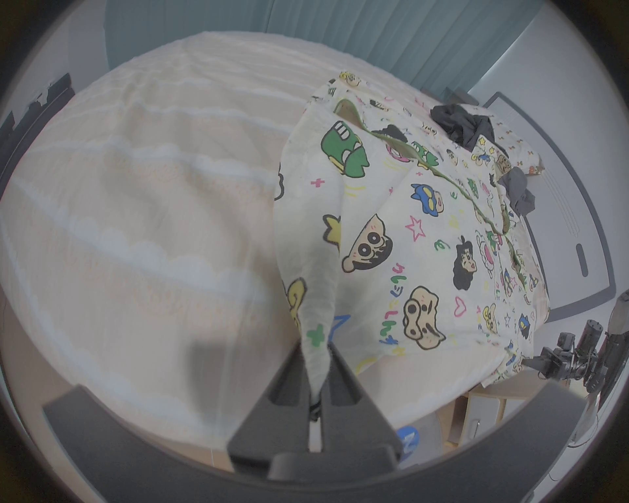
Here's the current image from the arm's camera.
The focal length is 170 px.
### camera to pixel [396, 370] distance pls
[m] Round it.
0.09m

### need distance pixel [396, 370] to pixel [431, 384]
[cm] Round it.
5cm

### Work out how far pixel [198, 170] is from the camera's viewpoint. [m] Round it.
0.10m

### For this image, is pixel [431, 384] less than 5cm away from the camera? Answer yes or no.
No

